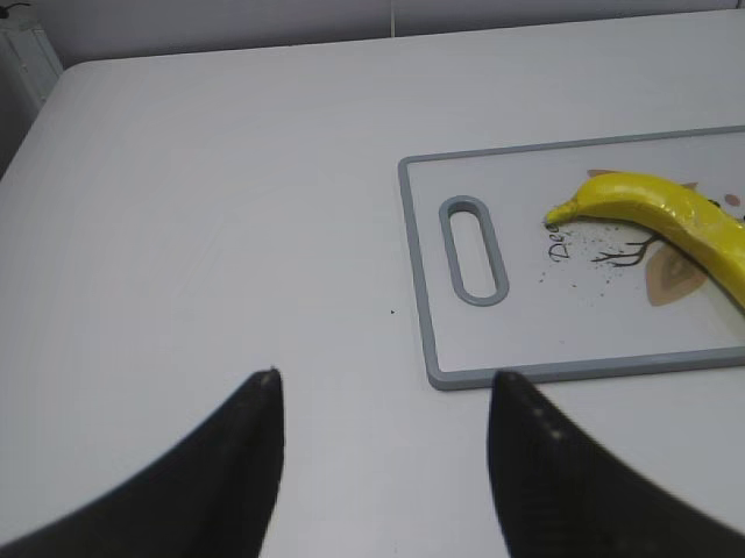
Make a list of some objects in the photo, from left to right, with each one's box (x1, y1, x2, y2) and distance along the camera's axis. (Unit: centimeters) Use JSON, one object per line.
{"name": "white cutting board", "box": [399, 128, 745, 389], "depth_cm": 39.7}
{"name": "yellow banana", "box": [546, 172, 745, 308], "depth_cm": 40.6}

